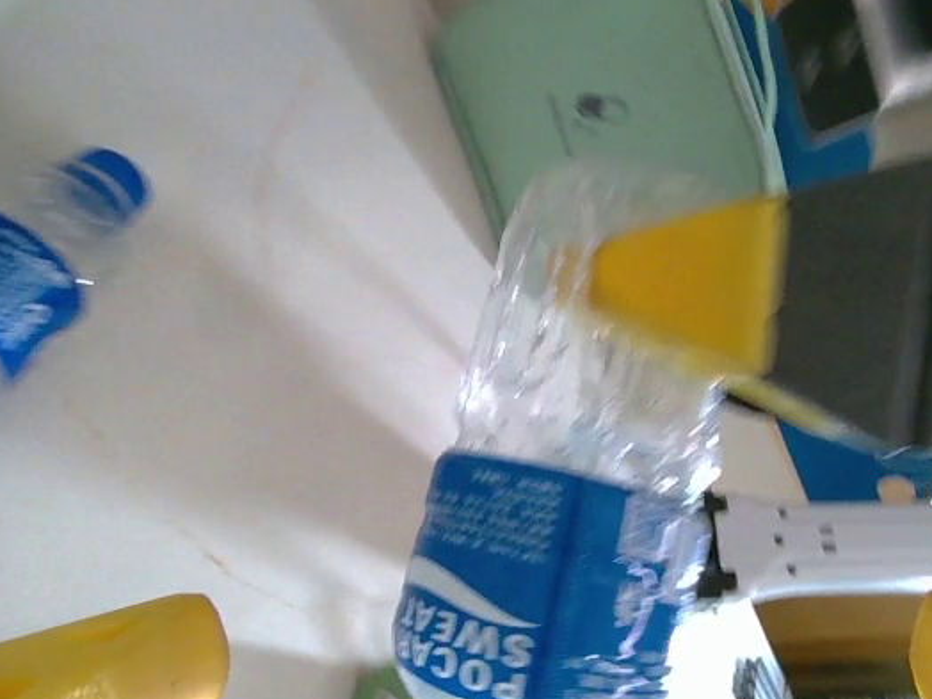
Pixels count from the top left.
Seen from the wrist camera, the blue label seen at (548, 582) is offset from the fingertips by 0.003 m left.
The depth of the blue label seen at (548, 582) is 0.130 m.
